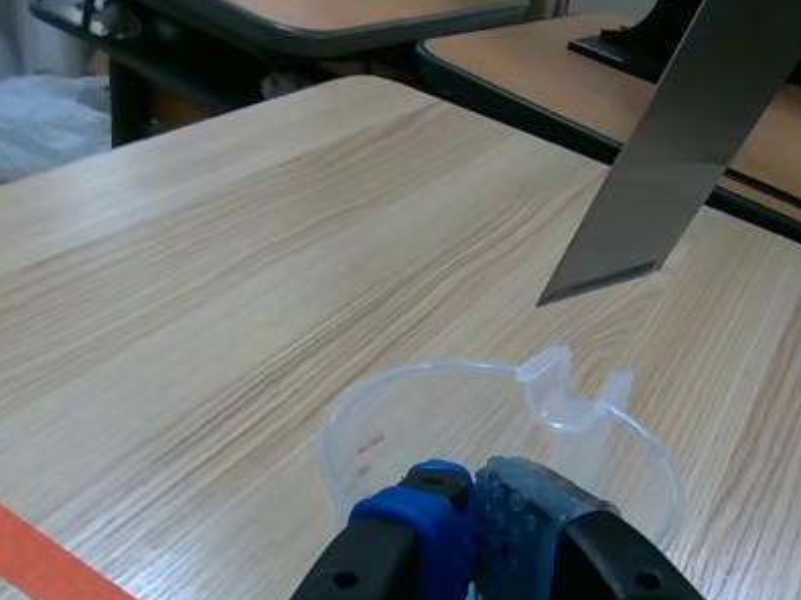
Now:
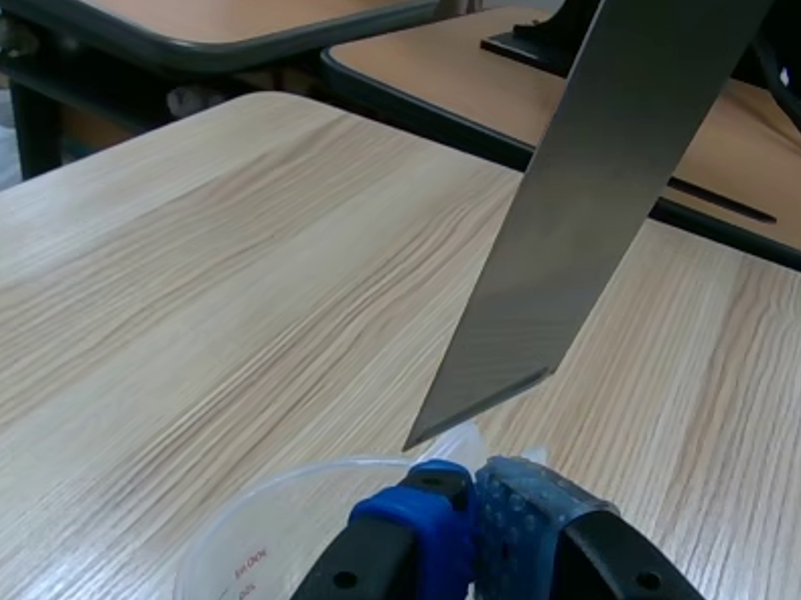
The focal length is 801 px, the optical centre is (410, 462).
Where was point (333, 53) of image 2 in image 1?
[428, 46]
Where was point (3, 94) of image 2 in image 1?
[98, 79]
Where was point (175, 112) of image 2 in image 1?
[267, 95]
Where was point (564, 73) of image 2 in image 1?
[653, 76]
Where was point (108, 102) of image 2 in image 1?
[203, 85]
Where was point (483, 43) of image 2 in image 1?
[571, 45]
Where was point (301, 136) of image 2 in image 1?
[398, 116]
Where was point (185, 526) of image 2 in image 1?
[289, 438]
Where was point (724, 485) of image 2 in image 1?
[788, 453]
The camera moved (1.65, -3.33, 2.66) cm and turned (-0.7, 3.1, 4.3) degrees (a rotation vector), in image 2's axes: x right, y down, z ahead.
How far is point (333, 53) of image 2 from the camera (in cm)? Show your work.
Match in image 1: (428, 46)
Lens distortion: small
Without the rotation = (428, 46) rotated by (0.7, -3.1, -4.3) degrees = (353, 34)
Disparity in x = 353 - 333 = 20 px
Pixels from centre = 353 - 410 = -57 px
Depth = (focal length * move right - pixels from centre * move ahead) / disparity = (801 * 1.65 - (-57) * 2.66) / 20 = (1321.65 - (-151.62)) / 20 = 1473.27 / 20 = 73.7 cm
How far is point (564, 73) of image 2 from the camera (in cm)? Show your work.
Match in image 1: (653, 76)
Lens distortion: small
Without the rotation = (653, 76) rotated by (0.7, -3.1, -4.3) degrees = (578, 54)
Disparity in y = 54 - 73 = -19 px
Pixels from centre = 54 - 462 = -408 px
Depth = (focal length * move down - pixels from centre * move ahead) / disparity = (801 * (-3.33) - (-408) * 2.66) / (-19) = (-2667.33 - (-1085.28)) / (-19) = -1582.05 / (-19) = 83.3 cm
